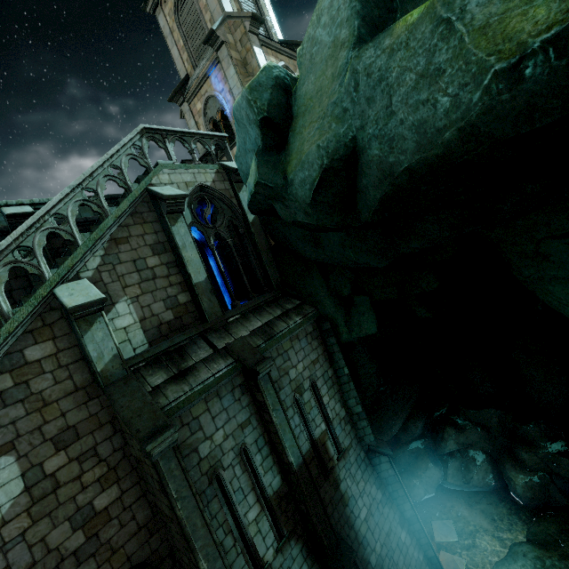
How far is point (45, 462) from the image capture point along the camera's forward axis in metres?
5.93

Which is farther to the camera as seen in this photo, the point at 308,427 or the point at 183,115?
the point at 183,115

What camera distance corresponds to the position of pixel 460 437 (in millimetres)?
16562

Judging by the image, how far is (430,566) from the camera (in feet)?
39.1

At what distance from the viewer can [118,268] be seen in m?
7.75

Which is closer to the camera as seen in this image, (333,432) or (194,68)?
(333,432)

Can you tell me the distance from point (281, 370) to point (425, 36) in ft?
28.6

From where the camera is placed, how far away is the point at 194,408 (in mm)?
7293

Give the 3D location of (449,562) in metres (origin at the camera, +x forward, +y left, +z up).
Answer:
(13.50, -7.83, -13.18)

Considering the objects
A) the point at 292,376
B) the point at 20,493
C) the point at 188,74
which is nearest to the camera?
the point at 20,493

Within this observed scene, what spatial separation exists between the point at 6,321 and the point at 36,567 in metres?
4.84

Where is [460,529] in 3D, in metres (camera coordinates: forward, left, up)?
(14.80, -9.13, -12.74)

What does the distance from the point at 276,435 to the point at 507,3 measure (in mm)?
9252

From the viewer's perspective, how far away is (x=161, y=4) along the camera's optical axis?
1681cm

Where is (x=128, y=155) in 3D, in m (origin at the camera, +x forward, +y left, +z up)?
(8.57, 4.70, 3.90)

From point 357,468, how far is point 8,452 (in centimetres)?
1068

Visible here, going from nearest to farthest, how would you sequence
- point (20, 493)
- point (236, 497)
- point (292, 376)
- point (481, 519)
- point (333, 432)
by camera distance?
1. point (20, 493)
2. point (236, 497)
3. point (292, 376)
4. point (333, 432)
5. point (481, 519)

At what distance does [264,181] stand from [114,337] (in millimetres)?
5194

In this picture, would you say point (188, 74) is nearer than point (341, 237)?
No

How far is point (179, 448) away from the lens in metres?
6.83

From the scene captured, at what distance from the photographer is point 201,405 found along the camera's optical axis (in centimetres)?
743

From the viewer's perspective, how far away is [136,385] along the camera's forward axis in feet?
22.3

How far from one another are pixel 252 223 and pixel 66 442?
27.5ft
